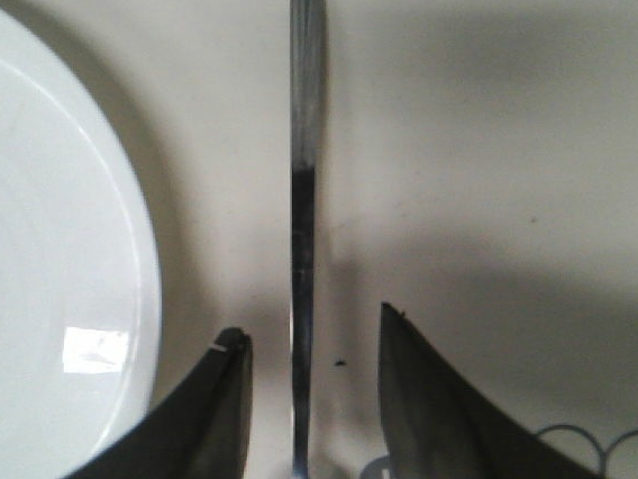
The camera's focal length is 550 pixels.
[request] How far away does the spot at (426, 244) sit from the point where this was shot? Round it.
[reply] 16cm
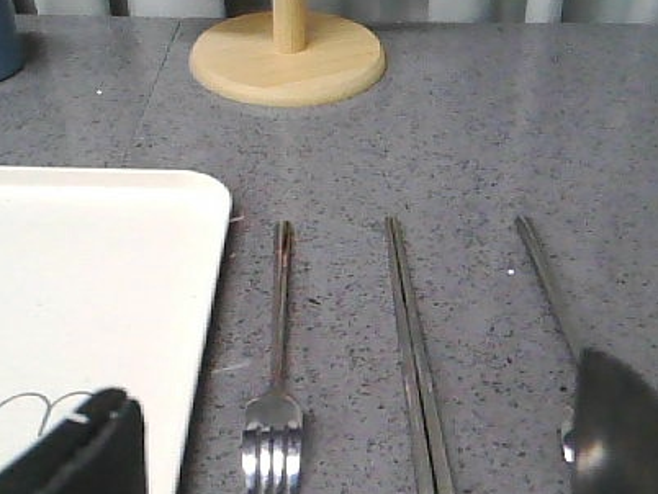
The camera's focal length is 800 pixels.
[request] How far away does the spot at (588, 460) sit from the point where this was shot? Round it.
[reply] 11cm
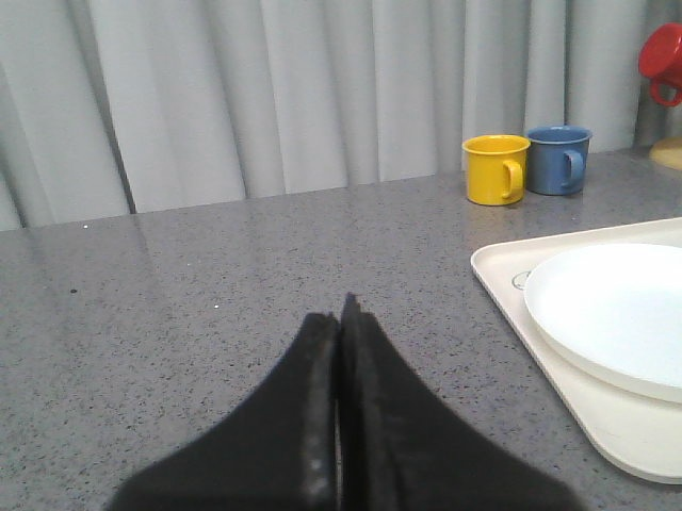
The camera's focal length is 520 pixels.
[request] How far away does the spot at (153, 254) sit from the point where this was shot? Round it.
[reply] 60cm
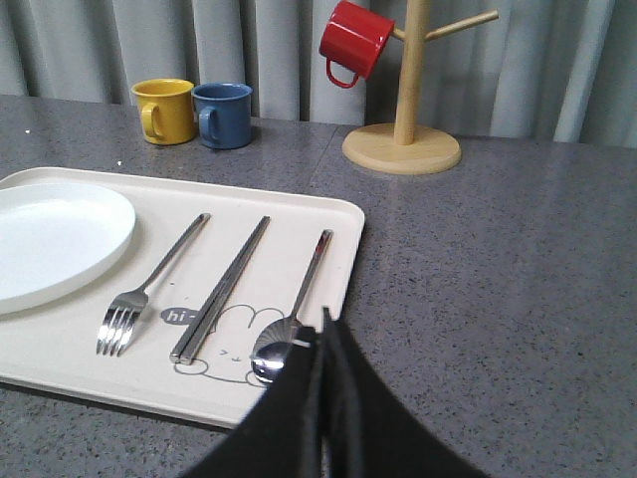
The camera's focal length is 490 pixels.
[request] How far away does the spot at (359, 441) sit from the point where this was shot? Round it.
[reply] 7cm
